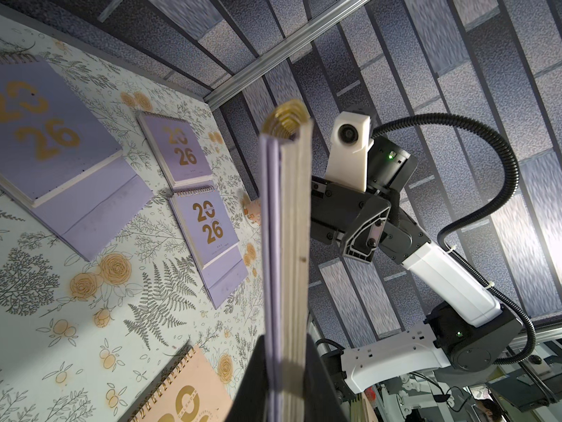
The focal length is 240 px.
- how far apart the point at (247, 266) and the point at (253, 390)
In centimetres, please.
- Looks like 54.5 centimetres.
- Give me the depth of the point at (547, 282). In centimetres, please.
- Close to 66.3 centimetres.
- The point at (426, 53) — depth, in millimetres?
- Around 645 millimetres.
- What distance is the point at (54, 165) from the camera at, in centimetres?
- The depth is 27.6 centimetres.
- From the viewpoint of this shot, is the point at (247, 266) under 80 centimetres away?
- yep
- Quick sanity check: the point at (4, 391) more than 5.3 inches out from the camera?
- yep
